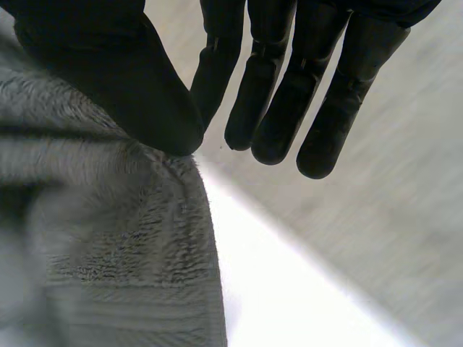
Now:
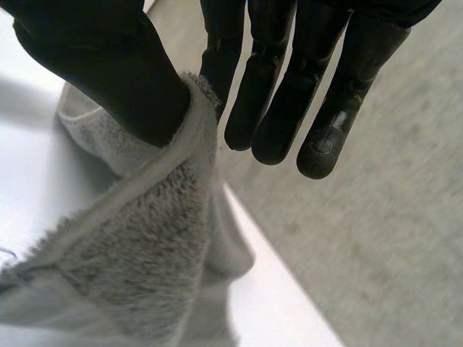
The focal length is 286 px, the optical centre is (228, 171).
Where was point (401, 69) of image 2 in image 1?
out of view
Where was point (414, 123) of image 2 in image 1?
[421, 45]
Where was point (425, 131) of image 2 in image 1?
[438, 50]
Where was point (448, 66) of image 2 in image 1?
out of view
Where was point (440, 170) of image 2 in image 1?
out of view
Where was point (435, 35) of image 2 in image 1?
out of view
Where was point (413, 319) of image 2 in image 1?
out of view
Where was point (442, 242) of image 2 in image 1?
out of view
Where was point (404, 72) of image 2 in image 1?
out of view
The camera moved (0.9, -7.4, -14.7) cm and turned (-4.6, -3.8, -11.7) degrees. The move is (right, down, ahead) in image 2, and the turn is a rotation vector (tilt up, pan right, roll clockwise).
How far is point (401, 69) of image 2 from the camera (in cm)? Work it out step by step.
Match in image 1: out of view, so can't triangulate
Depth by eye: about 57.6 cm
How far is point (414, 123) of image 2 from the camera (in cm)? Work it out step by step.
Match in image 1: (421, 45)
Lens distortion: small
Corrected for the turn = (421, 45) rotated by (4.6, 3.8, 11.7) degrees = (484, 57)
Disparity in x = 484 - 414 = 70 px
Pixels from centre = 484 - 228 = 256 px
Depth = (focal length * move right - pixels from centre * move ahead) / disparity = (286 * 0.9 - 256 * (-14.7)) / 70 = (257.4 - (-3763.2)) / 70 = 4020.6 / 70 = 57.4 cm
